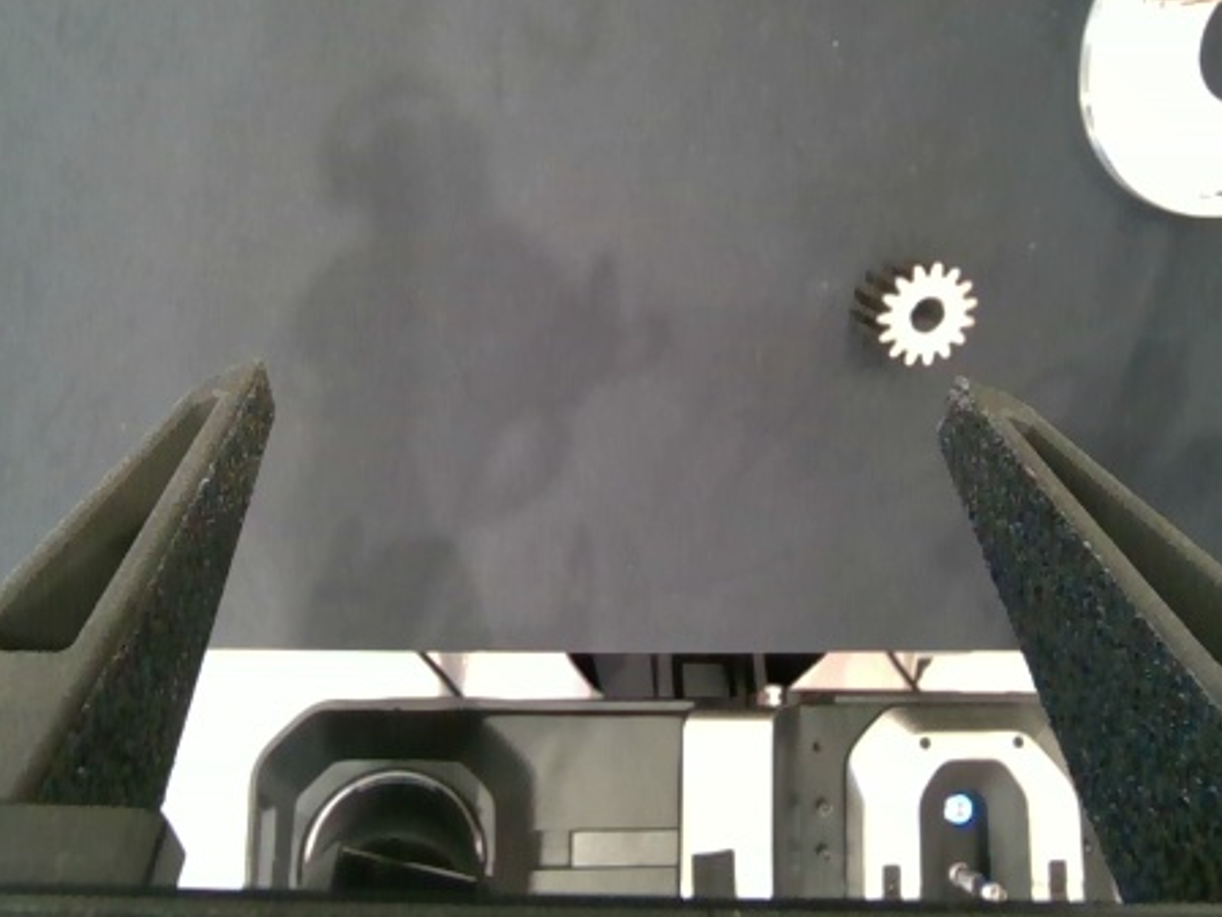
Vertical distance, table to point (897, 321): 2.3 cm.
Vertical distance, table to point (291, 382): 0.0 cm.
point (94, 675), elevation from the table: 29.1 cm.
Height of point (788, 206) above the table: 0.0 cm.
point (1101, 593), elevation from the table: 28.5 cm.
